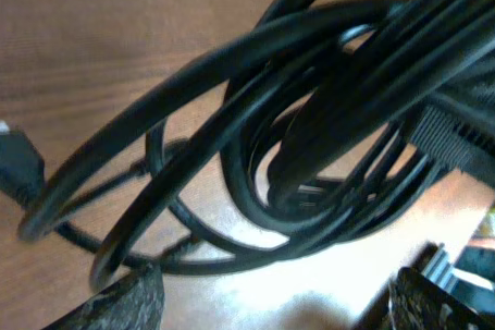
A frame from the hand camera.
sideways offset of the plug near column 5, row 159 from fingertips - left: 4.2 inches
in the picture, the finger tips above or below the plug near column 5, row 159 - below
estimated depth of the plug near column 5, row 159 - 5.3 inches
